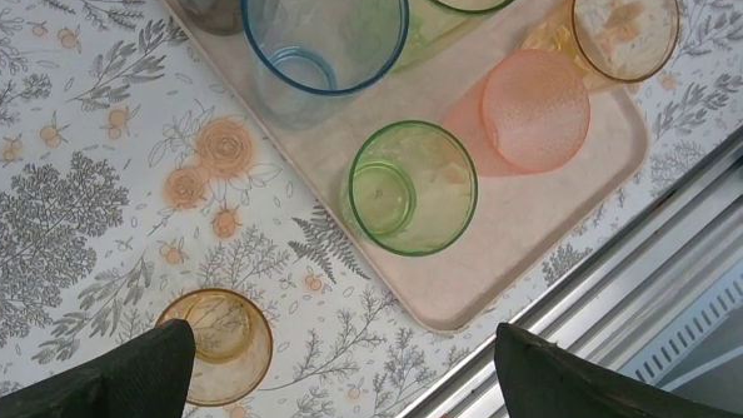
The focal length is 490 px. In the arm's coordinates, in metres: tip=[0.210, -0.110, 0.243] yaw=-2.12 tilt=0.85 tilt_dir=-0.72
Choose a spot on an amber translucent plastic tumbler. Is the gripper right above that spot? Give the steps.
Amber translucent plastic tumbler: pixel (214, 346)
Where the gripper would land: (287, 282)
Gap right in the image ≈ -0.057 m
Gap up in the image ≈ -0.047 m
Image right, in the arm's axes = (cos(yaw), sin(yaw)) = (cos(-2.12), sin(-2.12)) = (-0.522, -0.853)
Image up, in the arm's axes = (-sin(yaw), cos(yaw)) = (0.853, -0.522)
Move = gap right · image right + gap up · image up = -0.057 · (-0.522, -0.853) + (-0.047) · (0.853, -0.522) = (-0.010, 0.073) m
Target = tip + move = (0.210, -0.110) + (-0.010, 0.073) = (0.200, -0.037) m
Distance to move = √((-0.010)² + 0.073²) = 0.074 m
Lined up (within 0.02 m)? 0.074 ≥ 0.02, so no
